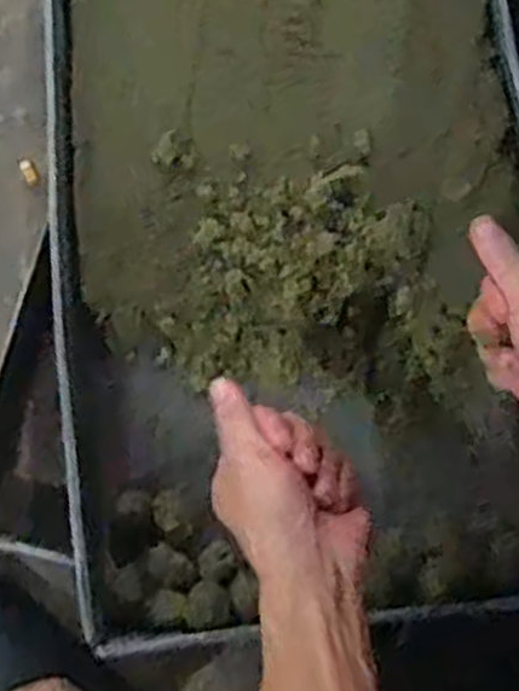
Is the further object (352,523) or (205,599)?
(205,599)

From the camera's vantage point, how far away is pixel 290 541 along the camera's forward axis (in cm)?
47.5

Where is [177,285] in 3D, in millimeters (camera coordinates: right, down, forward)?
(-65, -49, 727)

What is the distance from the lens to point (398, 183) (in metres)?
0.72

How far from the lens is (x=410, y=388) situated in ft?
2.27

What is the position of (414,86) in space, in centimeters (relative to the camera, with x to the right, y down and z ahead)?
(13.0, -21.8, 73.8)

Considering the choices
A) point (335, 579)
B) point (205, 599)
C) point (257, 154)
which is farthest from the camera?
point (257, 154)

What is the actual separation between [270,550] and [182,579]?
8.53 inches

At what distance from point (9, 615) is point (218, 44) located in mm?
504

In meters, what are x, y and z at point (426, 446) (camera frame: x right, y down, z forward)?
(0.127, 0.075, 0.690)

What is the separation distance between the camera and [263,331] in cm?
73.0

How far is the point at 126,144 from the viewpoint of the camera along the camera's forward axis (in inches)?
30.27

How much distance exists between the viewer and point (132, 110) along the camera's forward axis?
0.78m

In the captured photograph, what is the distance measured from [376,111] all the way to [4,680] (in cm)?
53.2

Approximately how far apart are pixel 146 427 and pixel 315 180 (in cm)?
23.7

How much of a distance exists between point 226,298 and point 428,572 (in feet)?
0.84

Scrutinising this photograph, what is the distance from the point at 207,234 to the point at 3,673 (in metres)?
0.37

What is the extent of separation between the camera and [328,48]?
0.76 metres

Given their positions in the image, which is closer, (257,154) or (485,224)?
(485,224)

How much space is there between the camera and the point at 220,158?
741 millimetres

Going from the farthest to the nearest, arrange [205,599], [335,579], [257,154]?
1. [257,154]
2. [205,599]
3. [335,579]

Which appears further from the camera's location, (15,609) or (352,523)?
(15,609)

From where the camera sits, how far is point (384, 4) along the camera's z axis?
2.489 ft
